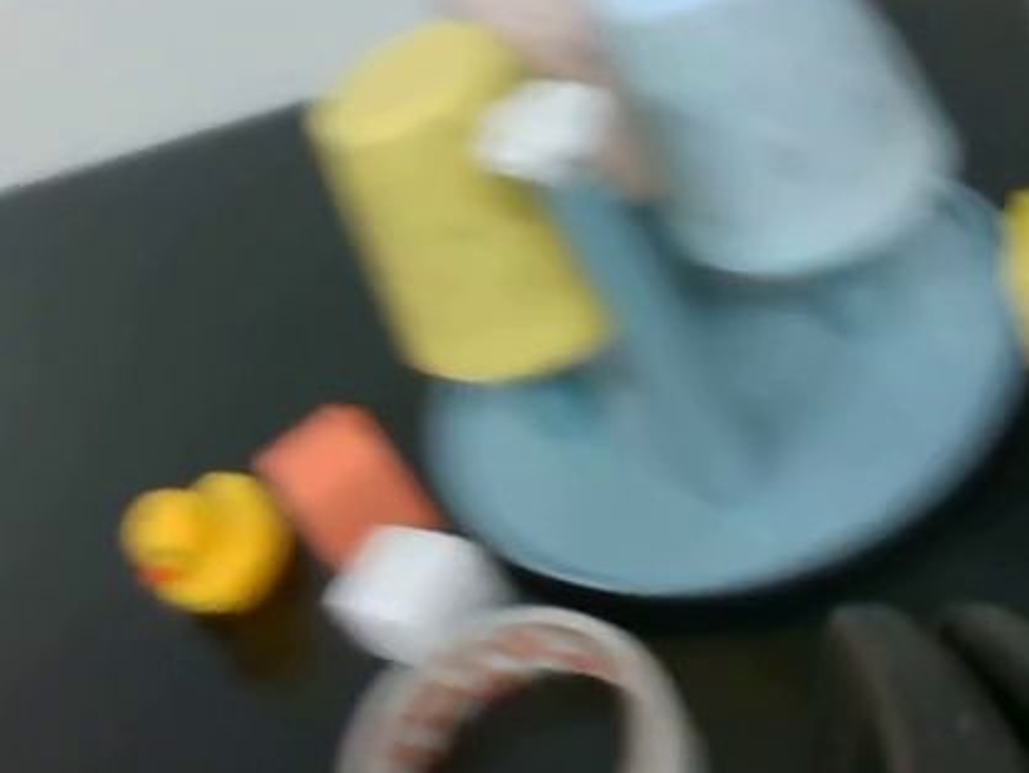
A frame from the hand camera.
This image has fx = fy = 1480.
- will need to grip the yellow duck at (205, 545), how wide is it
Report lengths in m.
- Roughly 0.048 m.
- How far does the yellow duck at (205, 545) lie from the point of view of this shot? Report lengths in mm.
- I'd estimate 456 mm.
